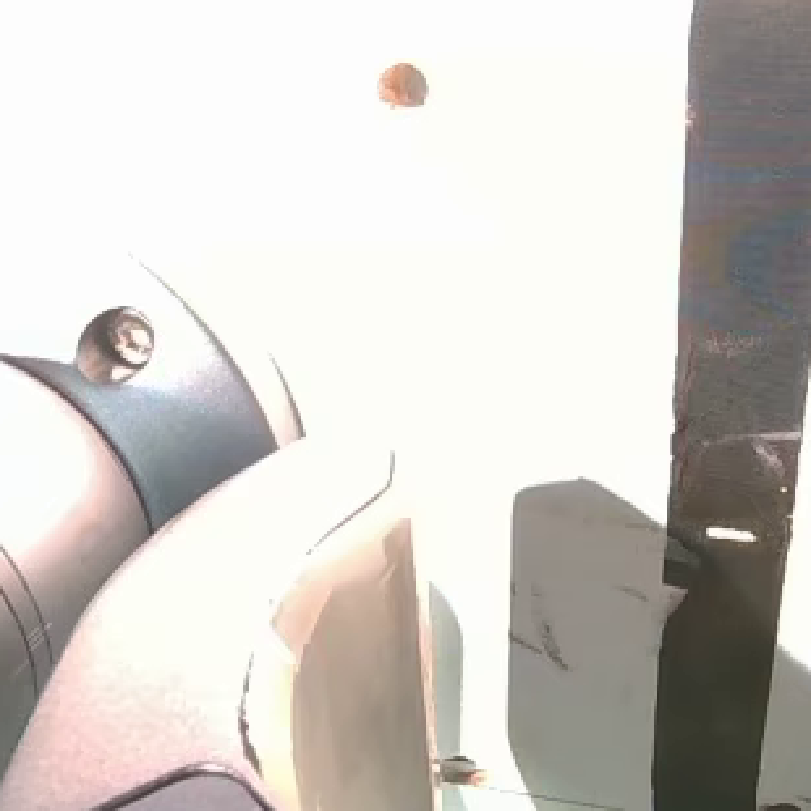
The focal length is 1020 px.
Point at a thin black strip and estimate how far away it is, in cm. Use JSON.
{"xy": [767, 48], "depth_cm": 13.5}
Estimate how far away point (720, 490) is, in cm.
16.9
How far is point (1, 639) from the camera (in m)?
0.144
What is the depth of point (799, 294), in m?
0.149
